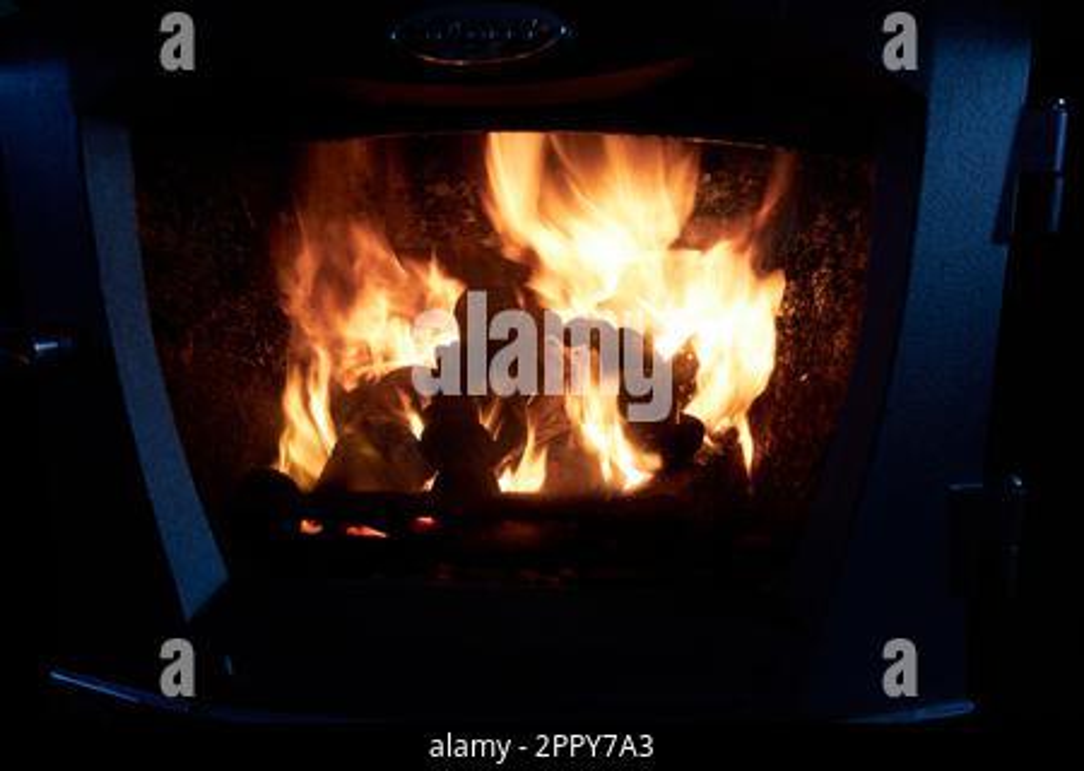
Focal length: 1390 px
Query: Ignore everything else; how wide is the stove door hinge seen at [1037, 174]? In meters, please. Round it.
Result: about 0.03 m
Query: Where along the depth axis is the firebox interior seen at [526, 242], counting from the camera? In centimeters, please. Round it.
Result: about 82 cm
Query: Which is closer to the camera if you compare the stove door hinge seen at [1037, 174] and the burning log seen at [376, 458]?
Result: the stove door hinge
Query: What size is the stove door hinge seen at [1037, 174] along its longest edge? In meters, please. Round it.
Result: about 0.07 m
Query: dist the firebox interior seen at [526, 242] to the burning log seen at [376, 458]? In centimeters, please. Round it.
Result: about 16 cm
